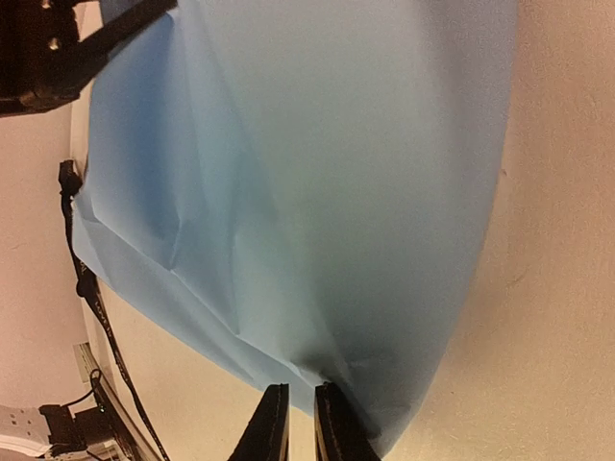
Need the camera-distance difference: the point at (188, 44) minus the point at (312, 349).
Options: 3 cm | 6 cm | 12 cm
3 cm

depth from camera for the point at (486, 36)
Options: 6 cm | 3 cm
6 cm

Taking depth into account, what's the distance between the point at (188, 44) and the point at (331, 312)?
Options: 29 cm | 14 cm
14 cm

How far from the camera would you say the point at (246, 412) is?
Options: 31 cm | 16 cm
16 cm

